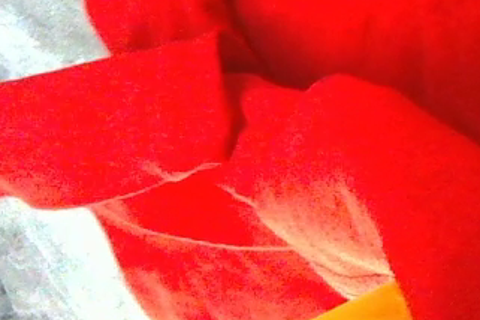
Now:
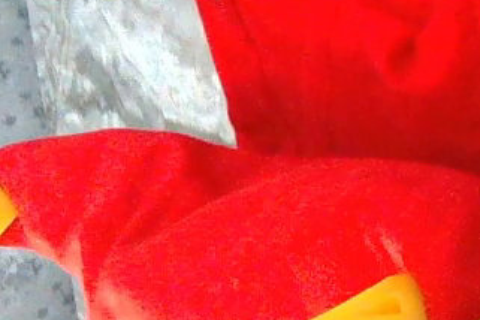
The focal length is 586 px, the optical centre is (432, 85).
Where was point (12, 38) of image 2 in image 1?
out of view
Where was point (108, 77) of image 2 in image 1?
out of view
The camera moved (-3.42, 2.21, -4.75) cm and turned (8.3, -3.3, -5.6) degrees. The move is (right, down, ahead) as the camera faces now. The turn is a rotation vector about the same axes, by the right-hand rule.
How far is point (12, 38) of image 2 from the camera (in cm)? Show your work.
In image 1: out of view, so can't triangulate
Estimated depth ~ 65.0 cm
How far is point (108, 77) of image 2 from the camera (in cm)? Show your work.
In image 1: out of view, so can't triangulate
Estimated depth ~ 47.9 cm
